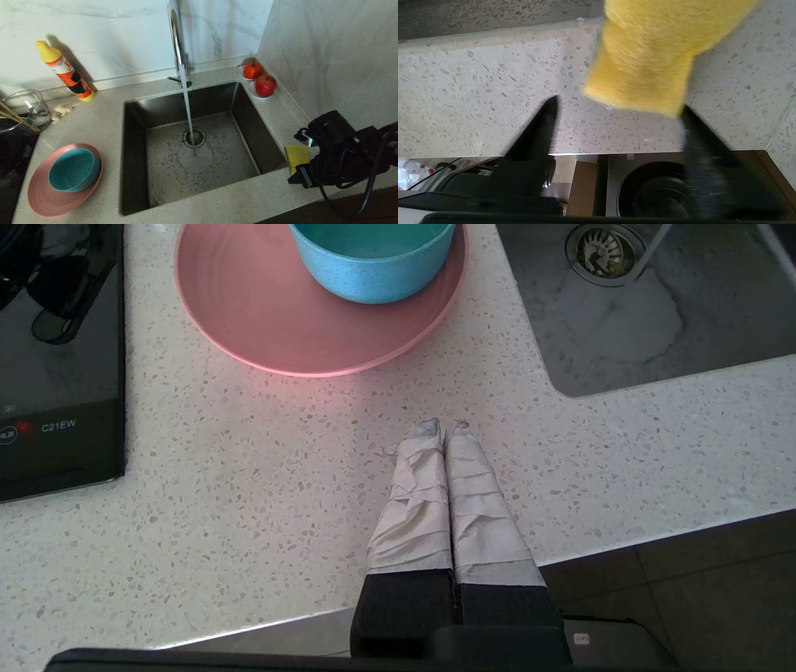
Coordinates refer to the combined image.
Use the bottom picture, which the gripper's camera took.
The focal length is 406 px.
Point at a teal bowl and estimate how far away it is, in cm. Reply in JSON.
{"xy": [373, 268], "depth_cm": 25.4}
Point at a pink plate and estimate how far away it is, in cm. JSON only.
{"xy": [261, 317], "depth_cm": 28.8}
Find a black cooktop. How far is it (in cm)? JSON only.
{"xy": [56, 349], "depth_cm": 28.8}
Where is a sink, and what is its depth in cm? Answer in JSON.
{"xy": [622, 336], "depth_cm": 30.3}
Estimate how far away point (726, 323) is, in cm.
30.7
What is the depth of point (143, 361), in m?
0.290
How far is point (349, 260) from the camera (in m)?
0.250
